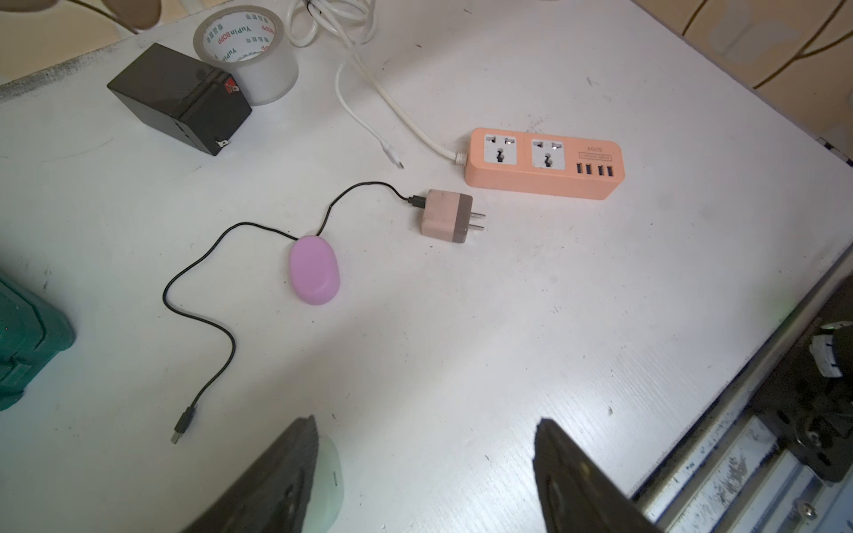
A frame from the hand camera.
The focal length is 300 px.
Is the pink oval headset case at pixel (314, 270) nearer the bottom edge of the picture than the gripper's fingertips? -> nope
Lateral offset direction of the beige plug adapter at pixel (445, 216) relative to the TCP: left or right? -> right
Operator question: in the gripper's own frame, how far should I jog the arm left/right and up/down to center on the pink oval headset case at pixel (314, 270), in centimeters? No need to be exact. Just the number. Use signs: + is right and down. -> -10, 3
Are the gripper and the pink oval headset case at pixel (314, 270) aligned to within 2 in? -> nope
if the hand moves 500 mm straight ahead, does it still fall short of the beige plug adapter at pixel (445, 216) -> nope
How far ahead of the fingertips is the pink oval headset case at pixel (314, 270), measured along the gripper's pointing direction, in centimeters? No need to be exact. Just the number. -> 17
